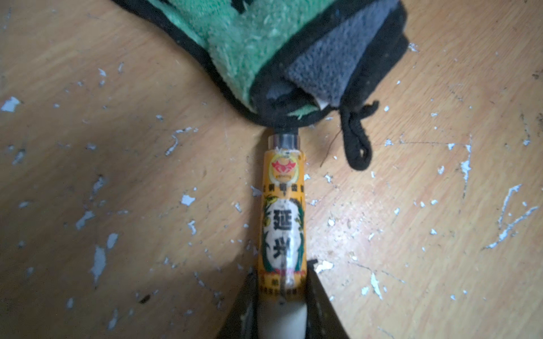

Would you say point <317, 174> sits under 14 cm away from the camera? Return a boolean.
True
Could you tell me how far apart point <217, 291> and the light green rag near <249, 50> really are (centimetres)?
10.4
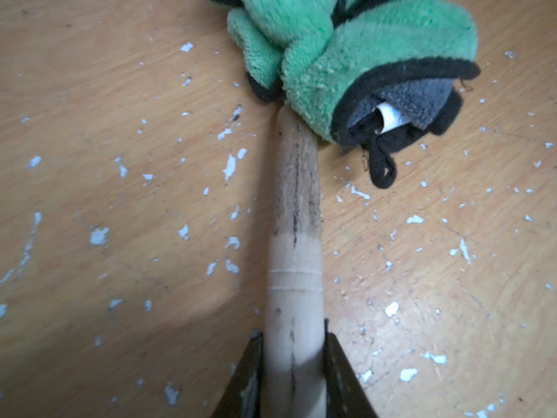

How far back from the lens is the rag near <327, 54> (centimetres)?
10.8
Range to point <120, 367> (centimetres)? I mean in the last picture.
10.9
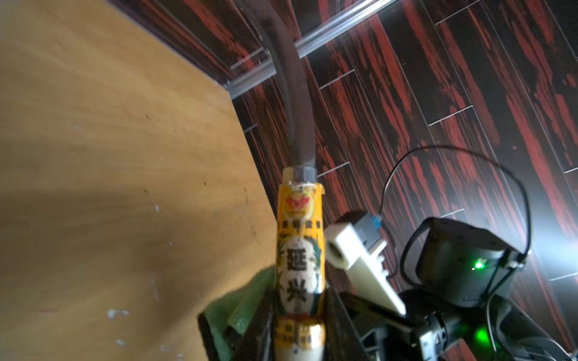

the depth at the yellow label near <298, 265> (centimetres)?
6.7
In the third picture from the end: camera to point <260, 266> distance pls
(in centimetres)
8.3
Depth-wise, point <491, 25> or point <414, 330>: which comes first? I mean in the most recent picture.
point <414, 330>
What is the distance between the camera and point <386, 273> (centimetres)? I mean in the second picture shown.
12.5
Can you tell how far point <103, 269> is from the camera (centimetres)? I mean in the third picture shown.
18.4
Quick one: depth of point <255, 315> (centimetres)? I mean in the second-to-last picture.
11.6
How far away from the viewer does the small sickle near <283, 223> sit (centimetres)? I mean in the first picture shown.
8.2
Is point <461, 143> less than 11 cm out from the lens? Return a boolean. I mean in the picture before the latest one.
False
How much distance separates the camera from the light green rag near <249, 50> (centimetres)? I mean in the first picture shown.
7.5
